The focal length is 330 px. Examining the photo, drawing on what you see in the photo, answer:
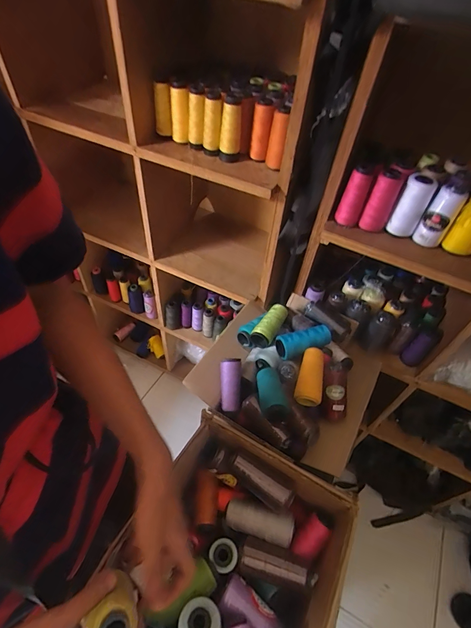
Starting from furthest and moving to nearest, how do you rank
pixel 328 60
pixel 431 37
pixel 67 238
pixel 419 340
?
pixel 419 340
pixel 328 60
pixel 431 37
pixel 67 238

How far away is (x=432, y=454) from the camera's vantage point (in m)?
0.966

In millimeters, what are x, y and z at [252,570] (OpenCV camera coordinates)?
(27, 392, 504)

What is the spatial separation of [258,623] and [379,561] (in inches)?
32.84

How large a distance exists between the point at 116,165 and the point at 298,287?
841 millimetres

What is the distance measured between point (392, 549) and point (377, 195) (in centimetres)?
114.0

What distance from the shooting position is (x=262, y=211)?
3.405 feet

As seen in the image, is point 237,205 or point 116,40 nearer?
point 116,40

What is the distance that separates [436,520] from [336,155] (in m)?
1.240

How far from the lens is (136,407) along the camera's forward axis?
1.172 ft

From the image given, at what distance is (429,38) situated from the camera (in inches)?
16.30

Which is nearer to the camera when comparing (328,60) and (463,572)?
(328,60)

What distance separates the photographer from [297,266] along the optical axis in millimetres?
794

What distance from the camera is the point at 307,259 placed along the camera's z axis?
0.751 meters

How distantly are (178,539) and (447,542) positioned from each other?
3.929 feet

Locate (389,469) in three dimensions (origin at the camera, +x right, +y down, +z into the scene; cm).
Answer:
(54.1, 54.6, 116.3)

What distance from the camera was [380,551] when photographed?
1.087m

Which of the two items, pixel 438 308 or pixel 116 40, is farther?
pixel 438 308

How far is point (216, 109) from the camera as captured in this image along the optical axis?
0.638 m

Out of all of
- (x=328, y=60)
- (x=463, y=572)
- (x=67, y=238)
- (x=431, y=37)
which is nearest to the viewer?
(x=67, y=238)

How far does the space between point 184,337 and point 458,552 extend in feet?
3.793

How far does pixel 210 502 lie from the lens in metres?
0.572

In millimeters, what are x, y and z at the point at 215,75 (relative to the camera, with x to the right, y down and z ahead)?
(-42, -496, 687)
